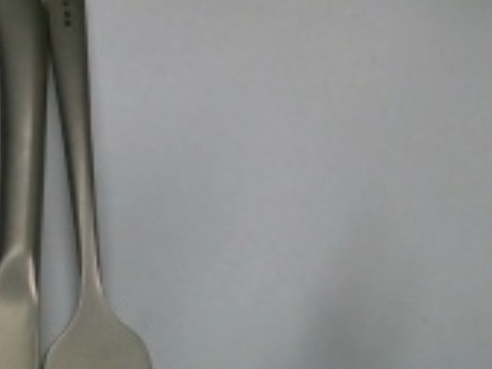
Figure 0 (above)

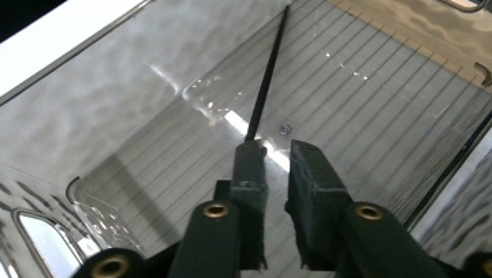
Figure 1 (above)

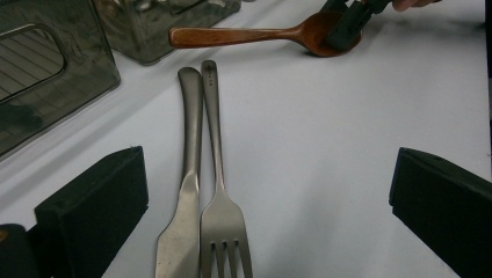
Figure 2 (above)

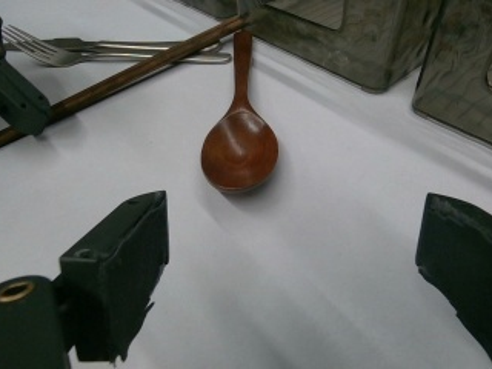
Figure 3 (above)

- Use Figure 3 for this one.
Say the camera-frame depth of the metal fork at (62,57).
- 0.290 m
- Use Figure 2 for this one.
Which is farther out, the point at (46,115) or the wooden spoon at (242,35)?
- The wooden spoon at (242,35)
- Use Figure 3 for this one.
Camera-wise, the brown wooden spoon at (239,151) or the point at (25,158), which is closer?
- The brown wooden spoon at (239,151)
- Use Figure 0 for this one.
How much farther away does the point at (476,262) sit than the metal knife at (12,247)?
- 0.027 m
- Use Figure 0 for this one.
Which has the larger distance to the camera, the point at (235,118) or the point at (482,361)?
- The point at (235,118)
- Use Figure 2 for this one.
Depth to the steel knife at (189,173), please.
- 0.150 m
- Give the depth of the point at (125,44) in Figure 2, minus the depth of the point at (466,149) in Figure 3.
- 0.034 m
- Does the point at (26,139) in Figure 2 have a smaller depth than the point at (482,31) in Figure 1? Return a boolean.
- True
